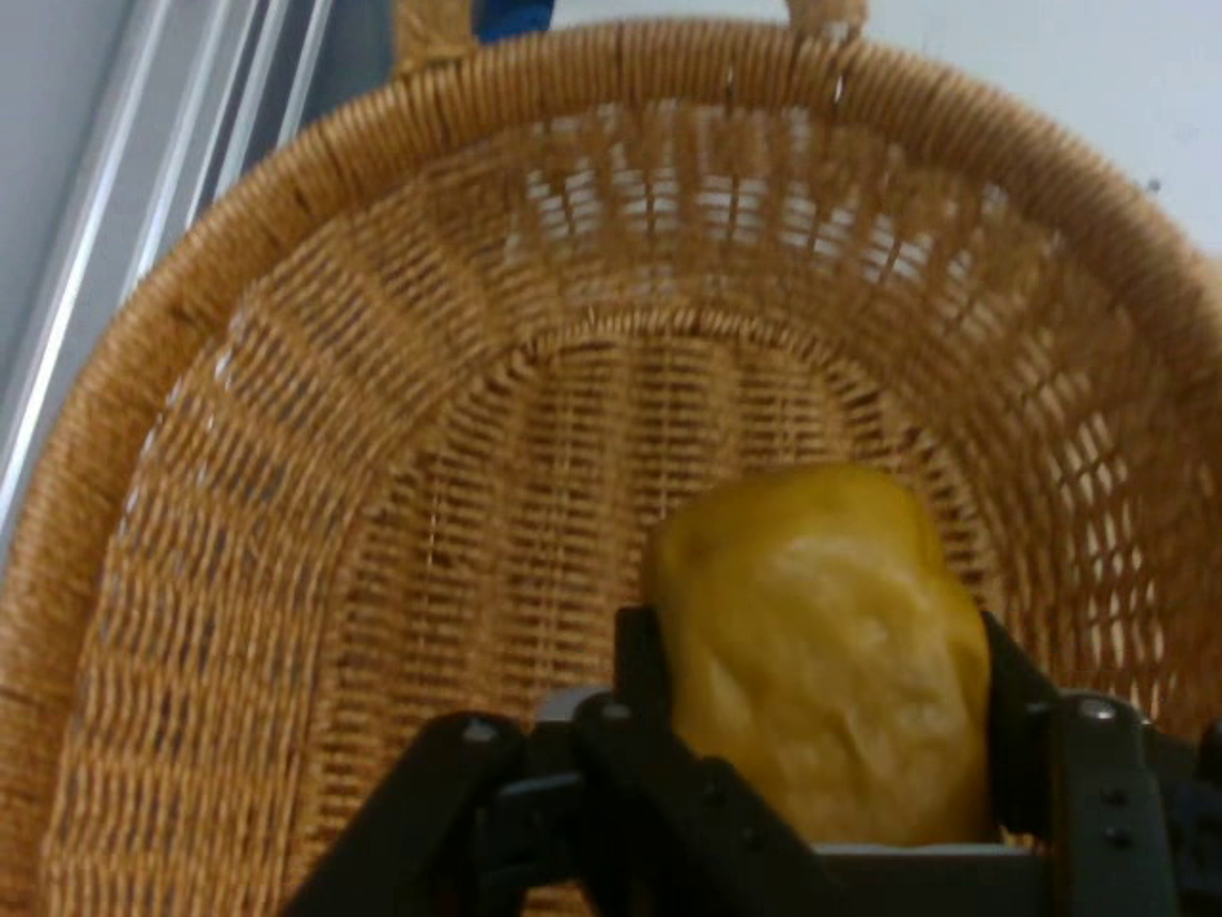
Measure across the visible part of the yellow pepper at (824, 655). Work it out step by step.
Actual size: about 4.2 cm
Edges: (669, 657), (990, 653)
Apparent size = sqrt((990 - 669)^2 + (657 - 653)^2) = 321 px
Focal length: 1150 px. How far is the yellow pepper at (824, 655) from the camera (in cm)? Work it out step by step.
Distance = focal length * actual size / apparent size = 1150 * 4.2 / 321 = 15.0 cm
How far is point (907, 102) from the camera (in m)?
0.256
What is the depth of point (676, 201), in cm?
30.1
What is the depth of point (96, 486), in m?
0.271
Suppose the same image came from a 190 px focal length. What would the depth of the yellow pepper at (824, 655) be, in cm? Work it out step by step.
Distance = focal length * actual size / apparent size = 190 * 4.2 / 321 = 2.5 cm
